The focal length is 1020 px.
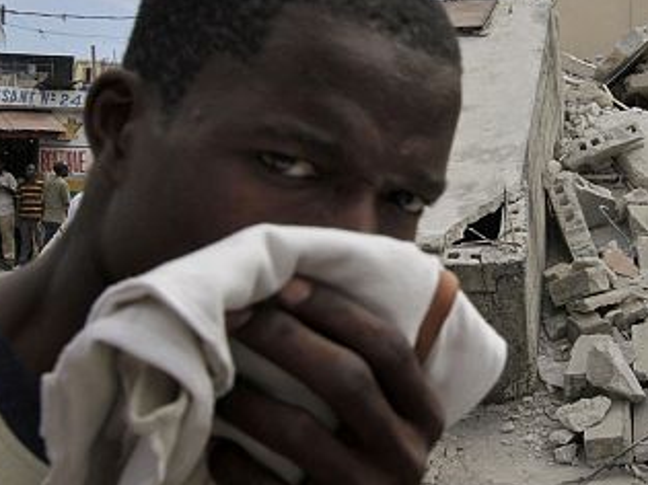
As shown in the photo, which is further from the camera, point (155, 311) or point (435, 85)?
point (435, 85)

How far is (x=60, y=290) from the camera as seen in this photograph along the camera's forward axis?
988 mm

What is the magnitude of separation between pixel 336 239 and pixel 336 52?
222 mm

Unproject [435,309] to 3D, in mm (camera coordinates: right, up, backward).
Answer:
(87, -52, -796)

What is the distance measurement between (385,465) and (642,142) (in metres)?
8.55

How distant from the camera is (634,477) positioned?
5.23 metres

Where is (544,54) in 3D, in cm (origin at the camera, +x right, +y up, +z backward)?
(183, 158, -836)

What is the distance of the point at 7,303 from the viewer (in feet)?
3.22

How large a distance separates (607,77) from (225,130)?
1374cm

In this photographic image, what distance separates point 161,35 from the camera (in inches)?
39.4

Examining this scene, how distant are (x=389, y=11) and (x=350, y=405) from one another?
395mm

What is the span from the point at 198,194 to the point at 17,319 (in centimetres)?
22

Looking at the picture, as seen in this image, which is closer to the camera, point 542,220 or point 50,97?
point 542,220

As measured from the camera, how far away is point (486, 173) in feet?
22.4

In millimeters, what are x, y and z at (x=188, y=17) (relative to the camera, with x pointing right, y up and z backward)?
(-123, 209, -980)

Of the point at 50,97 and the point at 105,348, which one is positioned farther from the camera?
the point at 50,97

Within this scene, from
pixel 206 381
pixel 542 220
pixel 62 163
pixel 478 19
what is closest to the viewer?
pixel 206 381

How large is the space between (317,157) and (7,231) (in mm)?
15018

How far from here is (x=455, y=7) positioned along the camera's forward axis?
934cm

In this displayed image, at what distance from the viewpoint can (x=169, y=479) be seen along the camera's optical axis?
2.44 feet

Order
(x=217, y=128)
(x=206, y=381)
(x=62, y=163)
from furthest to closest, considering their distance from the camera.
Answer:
(x=62, y=163)
(x=217, y=128)
(x=206, y=381)

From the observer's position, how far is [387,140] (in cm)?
91

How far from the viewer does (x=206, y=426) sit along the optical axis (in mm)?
701
